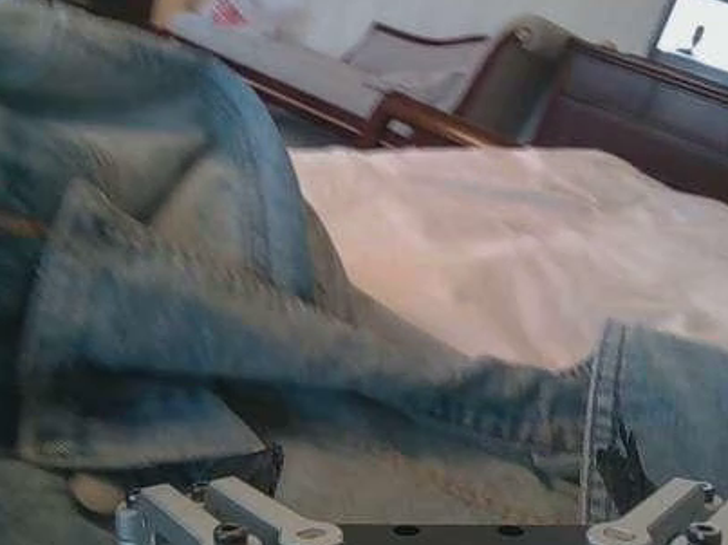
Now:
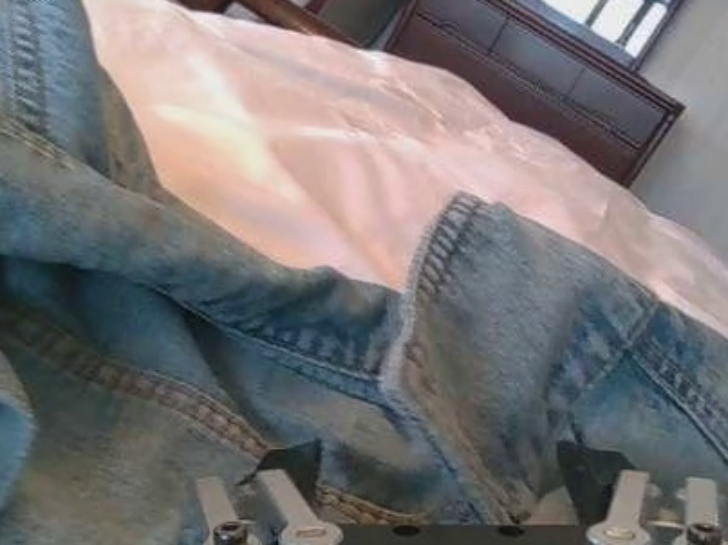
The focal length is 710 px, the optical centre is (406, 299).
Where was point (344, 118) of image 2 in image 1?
[508, 226]
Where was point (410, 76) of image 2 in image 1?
[564, 167]
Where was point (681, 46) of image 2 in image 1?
out of view
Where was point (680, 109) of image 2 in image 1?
out of view
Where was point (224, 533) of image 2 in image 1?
on the gripper
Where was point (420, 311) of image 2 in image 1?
[591, 408]
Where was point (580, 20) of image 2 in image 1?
out of view
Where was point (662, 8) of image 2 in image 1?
out of view
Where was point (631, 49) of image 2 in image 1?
out of view
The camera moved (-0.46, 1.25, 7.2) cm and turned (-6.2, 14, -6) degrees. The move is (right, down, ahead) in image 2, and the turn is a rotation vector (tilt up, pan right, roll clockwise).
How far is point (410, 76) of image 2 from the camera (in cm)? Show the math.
In image 1: (564, 167)
Lens distortion: small
With the camera's turn undone = (564, 167) rotated by (6.2, -14, 6) degrees = (407, 98)
Disparity in y = 98 - 76 = 22 px
Pixels from centre = 98 - 299 = -201 px
Depth = (focal length × move down - pixels from centre × move ahead) / disparity = (710 × 1.25 - (-201) × 7.2) / 22 = (887.5 - (-1447.2)) / 22 = 2334.7 / 22 = 106.1 cm
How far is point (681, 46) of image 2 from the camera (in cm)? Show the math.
In image 1: out of view, so can't triangulate
Depth ≈ 304.8 cm
